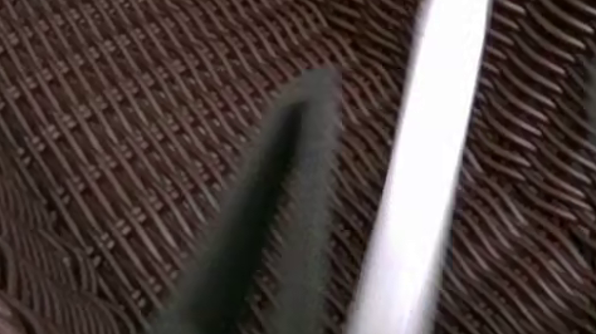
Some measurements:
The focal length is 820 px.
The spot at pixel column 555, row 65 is 1.9 inches above the table.
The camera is 8.6 inches above the table.
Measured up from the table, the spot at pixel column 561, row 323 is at 0.0 inches.
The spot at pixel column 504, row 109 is 1.0 inches above the table.
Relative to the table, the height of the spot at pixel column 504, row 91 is 1.2 inches.
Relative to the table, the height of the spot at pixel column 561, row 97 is 1.6 inches.
